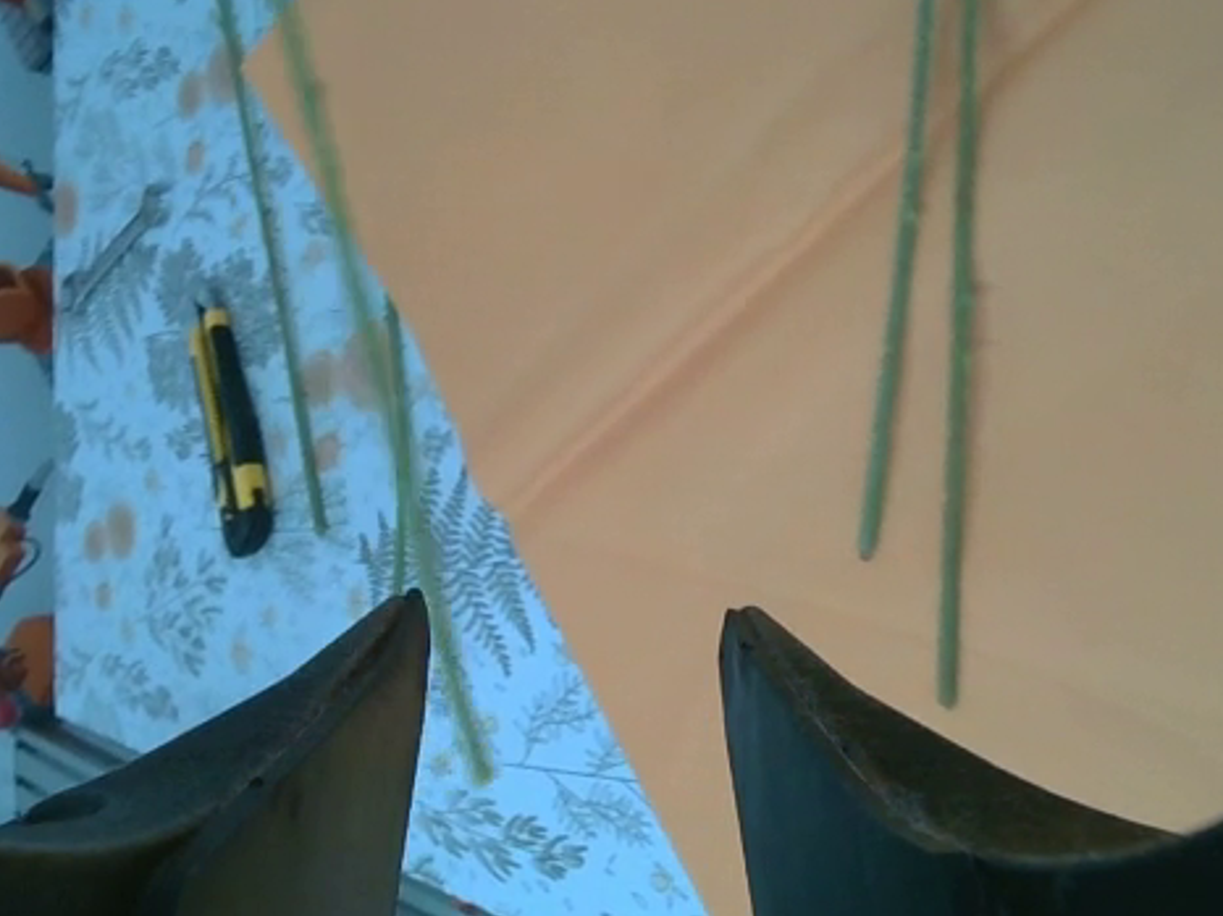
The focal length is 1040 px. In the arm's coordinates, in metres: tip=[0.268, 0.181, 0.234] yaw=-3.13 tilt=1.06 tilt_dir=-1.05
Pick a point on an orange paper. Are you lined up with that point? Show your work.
Orange paper: pixel (615, 82)
Going straight down, the gripper lands at: (1053, 555)
Offset right in the picture ≈ -0.166 m
Offset up in the picture ≈ 0.185 m
Picture right, in the arm's axes = (cos(yaw), sin(yaw)) = (cos(-3.13), sin(-3.13)) = (-1.000, -0.012)
Picture up, in the arm's axes = (-sin(yaw), cos(yaw)) = (0.012, -1.000)
Move = offset right × picture right + offset up × picture up = -0.166 × (-1.000, -0.012) + 0.185 × (0.012, -1.000) = (0.168, -0.183) m
New position = tip + move = (0.268, 0.181) + (0.168, -0.183) = (0.436, -0.002) m
Length of the move = √(0.168² + (-0.183)²) = 0.248 m
Lined up (within 0.02 m)? 0.248 ≥ 0.02, so no
